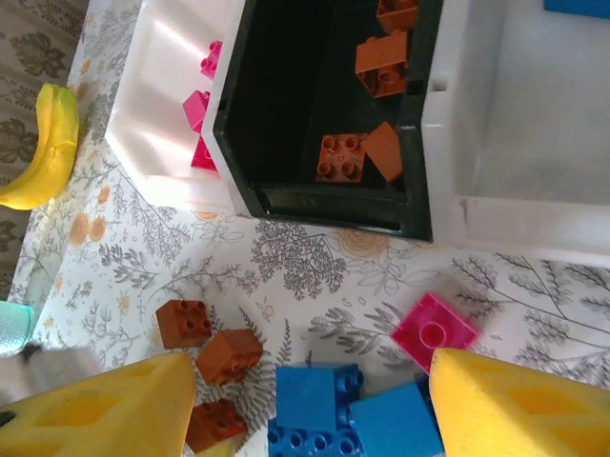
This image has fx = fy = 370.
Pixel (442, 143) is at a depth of 0.148 m.
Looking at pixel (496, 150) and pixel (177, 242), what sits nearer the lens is pixel (496, 150).
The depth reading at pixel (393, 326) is 0.217 m.
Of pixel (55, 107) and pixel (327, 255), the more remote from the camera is pixel (55, 107).
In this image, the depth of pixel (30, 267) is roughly 0.481 m.
